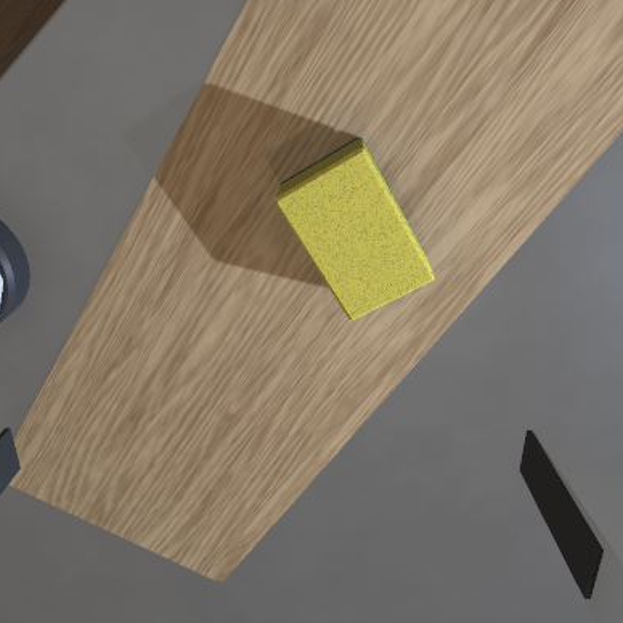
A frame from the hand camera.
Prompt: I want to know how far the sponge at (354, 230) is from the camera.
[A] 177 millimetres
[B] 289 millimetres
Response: [B]

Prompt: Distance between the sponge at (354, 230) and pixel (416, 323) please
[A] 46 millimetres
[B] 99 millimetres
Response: [B]

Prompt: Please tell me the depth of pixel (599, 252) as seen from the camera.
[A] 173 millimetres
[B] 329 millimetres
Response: [B]

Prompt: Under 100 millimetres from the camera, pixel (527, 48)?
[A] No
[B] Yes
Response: [A]

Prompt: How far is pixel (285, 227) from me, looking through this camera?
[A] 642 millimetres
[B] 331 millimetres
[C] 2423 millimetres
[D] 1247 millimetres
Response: [B]

